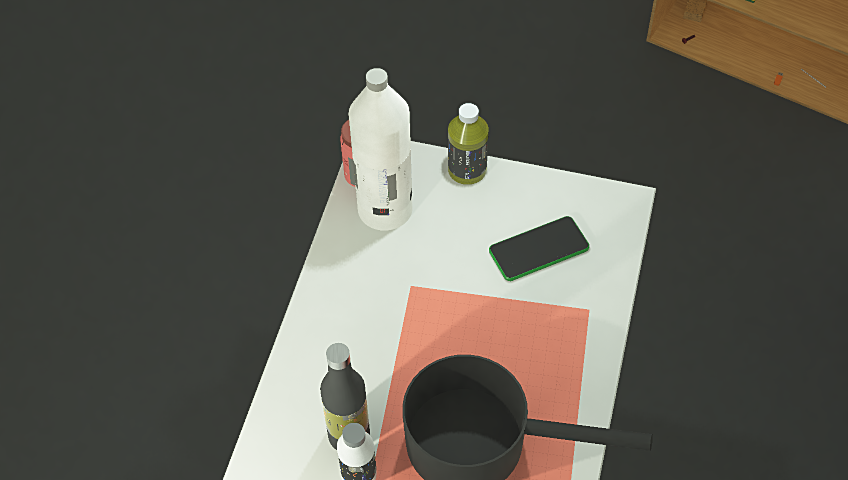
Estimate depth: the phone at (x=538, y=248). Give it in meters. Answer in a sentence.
It's roughly 1.97 m from the lens.
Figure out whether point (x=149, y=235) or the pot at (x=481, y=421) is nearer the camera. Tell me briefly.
The pot at (x=481, y=421).
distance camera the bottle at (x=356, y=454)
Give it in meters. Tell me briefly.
Close to 1.67 m.
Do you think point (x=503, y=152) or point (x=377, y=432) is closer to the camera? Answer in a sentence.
Point (x=377, y=432) is closest.
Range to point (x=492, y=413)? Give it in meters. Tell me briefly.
1.81 m.
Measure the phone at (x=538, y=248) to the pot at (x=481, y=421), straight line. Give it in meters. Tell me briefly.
Roughly 0.31 m.
